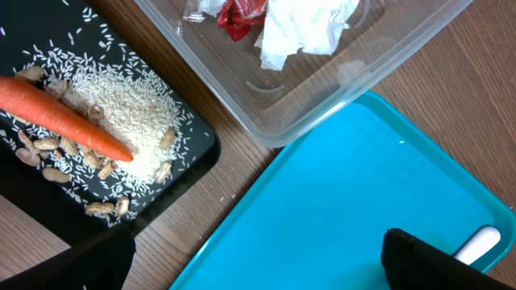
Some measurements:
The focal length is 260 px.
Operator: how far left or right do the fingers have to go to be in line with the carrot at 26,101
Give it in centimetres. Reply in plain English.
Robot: Relative to the jaws, the side-to-side position of the carrot at 26,101 is 20.2 centimetres left.
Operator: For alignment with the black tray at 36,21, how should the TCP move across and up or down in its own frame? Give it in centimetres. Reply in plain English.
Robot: The sideways and vertical offset from the gripper's axis to the black tray at 36,21 is 20.3 centimetres left and 7.0 centimetres up.
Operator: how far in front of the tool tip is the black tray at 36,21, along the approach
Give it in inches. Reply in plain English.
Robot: Measured along the approach axis, the fingertips are short of the black tray at 36,21 by 7.5 inches.
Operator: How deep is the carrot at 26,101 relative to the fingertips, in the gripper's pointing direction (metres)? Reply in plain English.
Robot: Along the gripper's pointing direction, the carrot at 26,101 lies ahead of the fingertips by 0.149 metres.
